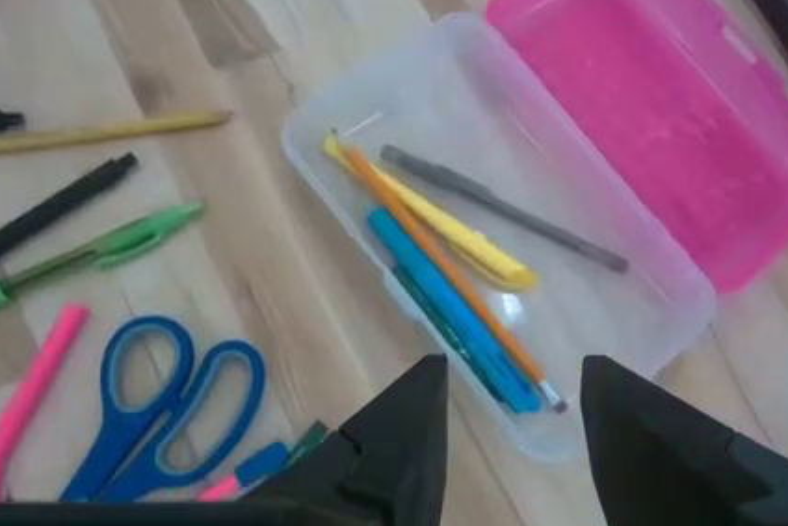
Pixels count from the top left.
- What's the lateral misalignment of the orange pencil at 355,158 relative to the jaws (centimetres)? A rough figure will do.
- Left by 7 centimetres
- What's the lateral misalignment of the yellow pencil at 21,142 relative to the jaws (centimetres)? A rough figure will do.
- Left by 23 centimetres
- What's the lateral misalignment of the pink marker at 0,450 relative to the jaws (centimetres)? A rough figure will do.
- Left by 21 centimetres
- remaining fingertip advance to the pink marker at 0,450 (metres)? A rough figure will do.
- 0.12 metres
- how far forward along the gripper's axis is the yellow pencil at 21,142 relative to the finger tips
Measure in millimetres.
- 210 millimetres
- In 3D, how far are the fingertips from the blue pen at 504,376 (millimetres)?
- 202 millimetres
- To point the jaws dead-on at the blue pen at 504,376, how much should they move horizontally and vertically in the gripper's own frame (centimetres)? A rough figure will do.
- Right by 1 centimetre, down by 10 centimetres
